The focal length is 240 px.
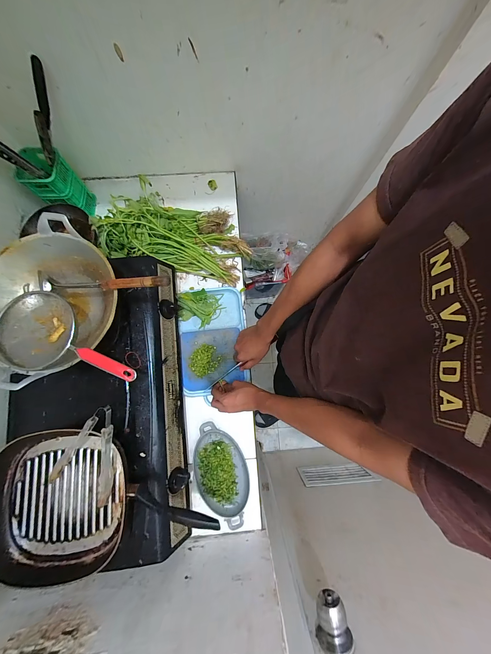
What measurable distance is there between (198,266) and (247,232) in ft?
1.632

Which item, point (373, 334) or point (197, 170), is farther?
point (197, 170)

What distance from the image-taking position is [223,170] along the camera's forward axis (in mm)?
801

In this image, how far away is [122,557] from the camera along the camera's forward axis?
0.482 m

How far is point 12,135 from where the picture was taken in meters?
0.627

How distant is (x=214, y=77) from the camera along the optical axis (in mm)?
535

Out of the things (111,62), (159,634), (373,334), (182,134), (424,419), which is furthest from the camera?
(182,134)

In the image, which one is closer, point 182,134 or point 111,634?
point 111,634

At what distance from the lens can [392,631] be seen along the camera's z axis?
0.477m

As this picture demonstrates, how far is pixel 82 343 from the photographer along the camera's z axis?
1.818 ft

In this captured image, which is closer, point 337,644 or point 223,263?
point 337,644

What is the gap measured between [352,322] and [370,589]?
26.01 inches

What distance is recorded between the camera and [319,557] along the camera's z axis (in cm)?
62.1

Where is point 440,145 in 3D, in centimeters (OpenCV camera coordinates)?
(18.1, -16.9, 21.9)

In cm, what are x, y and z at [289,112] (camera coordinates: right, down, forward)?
(11.9, -57.6, 63.2)

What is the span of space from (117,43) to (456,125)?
0.661 meters

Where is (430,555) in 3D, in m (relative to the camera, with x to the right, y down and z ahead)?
(0.484, 0.596, 0.614)

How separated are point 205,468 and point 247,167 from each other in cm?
94.0

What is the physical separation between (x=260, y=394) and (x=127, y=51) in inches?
31.34

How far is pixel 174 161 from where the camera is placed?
2.472 ft

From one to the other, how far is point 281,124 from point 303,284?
533 mm

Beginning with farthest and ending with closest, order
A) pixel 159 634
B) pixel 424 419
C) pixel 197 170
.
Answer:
pixel 197 170, pixel 159 634, pixel 424 419

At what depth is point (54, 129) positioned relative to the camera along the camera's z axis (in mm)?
641
